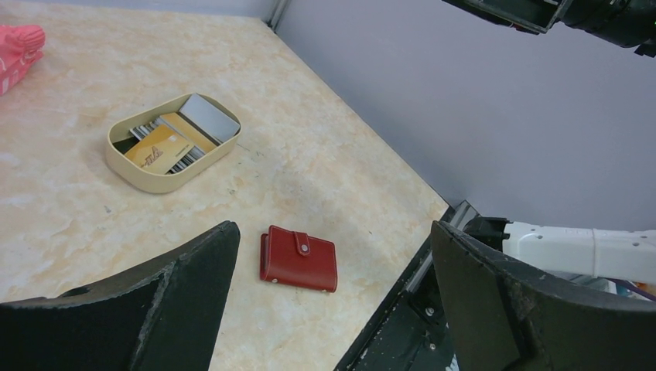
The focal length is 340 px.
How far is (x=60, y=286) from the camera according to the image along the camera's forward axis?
1.019 feet

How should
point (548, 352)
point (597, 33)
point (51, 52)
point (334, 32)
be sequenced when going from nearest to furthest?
point (548, 352)
point (597, 33)
point (51, 52)
point (334, 32)

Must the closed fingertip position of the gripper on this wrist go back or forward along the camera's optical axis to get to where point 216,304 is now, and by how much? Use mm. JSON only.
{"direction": "back", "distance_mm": 28}

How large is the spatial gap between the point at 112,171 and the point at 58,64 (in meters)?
0.199

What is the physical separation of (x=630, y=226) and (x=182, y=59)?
3.094 ft

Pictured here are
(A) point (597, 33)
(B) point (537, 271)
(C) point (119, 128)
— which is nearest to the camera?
(B) point (537, 271)

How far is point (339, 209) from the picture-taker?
58.2 centimetres

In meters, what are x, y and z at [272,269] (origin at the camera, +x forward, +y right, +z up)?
(0.419, -0.076, -0.105)

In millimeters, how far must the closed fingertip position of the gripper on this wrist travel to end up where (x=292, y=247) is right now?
317

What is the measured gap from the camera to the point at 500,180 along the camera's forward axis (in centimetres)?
78.4

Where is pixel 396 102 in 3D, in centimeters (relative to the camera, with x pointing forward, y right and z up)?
(85.3, 16.1, 21.2)

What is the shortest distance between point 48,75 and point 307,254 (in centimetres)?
42.5

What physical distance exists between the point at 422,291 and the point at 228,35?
0.678 m

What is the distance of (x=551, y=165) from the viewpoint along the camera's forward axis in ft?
2.344

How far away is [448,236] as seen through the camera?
126mm

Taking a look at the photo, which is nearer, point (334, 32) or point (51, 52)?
point (51, 52)

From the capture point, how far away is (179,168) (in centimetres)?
43.5

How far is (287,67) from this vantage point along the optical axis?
80.6 centimetres

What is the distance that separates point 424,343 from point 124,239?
16.49 inches

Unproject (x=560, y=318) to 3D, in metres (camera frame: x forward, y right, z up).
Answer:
(0.064, 0.044, -0.026)

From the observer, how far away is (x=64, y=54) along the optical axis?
1.578 feet

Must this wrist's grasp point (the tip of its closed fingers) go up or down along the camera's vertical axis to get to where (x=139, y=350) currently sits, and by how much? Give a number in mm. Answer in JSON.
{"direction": "down", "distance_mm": 18}

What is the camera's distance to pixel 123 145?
0.422 m

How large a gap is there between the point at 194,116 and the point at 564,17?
1.577 ft

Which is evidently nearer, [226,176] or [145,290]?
[145,290]

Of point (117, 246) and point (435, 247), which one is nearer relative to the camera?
point (435, 247)

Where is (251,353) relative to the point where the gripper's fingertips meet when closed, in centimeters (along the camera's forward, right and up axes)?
(21.2, -9.0, -16.4)
